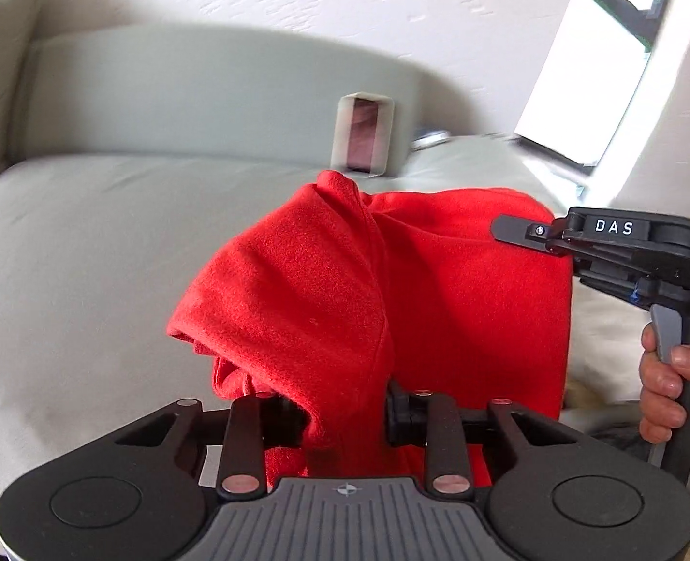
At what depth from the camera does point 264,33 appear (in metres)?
0.567

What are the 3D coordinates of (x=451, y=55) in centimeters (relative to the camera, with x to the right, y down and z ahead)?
(24.9, -53.7, 70.6)

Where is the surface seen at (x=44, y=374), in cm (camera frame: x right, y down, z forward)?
(-25.3, 7.6, 21.5)

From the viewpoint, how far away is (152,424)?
0.080 meters

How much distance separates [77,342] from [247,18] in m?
0.712

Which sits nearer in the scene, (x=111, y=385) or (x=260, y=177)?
(x=111, y=385)

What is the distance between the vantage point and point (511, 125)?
0.844 meters

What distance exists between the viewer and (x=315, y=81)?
0.615m

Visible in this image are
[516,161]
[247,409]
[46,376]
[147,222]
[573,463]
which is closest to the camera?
[573,463]

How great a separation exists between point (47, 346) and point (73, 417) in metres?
0.083

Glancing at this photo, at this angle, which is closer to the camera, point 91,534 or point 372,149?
point 91,534

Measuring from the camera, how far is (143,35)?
507mm

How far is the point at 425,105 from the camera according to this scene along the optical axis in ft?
2.602

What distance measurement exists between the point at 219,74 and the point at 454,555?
2.406 ft

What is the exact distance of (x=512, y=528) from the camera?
0.045 m

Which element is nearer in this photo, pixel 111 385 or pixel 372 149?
pixel 111 385

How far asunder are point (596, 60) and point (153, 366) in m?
1.367

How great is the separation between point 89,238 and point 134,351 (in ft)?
0.668

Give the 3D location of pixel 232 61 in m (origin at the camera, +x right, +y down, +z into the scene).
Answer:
(-0.214, -0.418, 0.570)

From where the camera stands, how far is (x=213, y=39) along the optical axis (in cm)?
54.7

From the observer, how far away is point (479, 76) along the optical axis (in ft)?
2.451

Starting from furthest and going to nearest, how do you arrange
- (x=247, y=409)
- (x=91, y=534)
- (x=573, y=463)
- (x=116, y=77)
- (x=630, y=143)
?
(x=630, y=143) → (x=116, y=77) → (x=247, y=409) → (x=573, y=463) → (x=91, y=534)

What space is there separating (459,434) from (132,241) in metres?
0.427
